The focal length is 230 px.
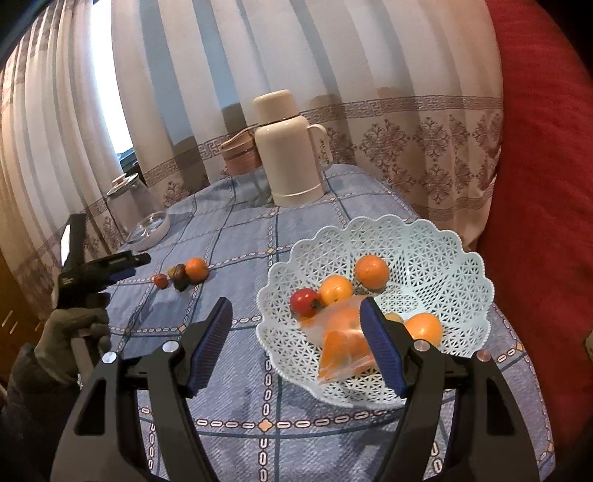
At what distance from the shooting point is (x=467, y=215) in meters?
0.744

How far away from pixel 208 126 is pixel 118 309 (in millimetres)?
523

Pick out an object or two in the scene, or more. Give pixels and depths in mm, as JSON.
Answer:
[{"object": "pale lattice basket", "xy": [426, 245], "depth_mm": 228}, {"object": "red fruit", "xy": [305, 302], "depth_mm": 215}]

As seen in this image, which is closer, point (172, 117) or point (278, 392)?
point (278, 392)

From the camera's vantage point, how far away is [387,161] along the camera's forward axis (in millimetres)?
601

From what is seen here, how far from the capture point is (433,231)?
0.221 metres

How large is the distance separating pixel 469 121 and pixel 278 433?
96.3 cm

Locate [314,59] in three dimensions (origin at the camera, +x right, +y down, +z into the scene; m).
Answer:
(0.062, -0.551, 0.521)

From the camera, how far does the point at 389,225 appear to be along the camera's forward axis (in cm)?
25.8

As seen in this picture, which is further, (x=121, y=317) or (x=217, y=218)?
(x=217, y=218)

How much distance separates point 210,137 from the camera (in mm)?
565

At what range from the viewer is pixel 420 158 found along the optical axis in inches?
25.74

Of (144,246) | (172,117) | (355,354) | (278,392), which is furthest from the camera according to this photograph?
(172,117)

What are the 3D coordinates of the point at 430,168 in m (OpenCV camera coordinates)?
(0.460, -0.250, 0.643)

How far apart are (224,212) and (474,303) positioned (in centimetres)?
54.7

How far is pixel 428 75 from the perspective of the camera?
482mm

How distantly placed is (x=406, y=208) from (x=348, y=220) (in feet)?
0.382

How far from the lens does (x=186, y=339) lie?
0.080m
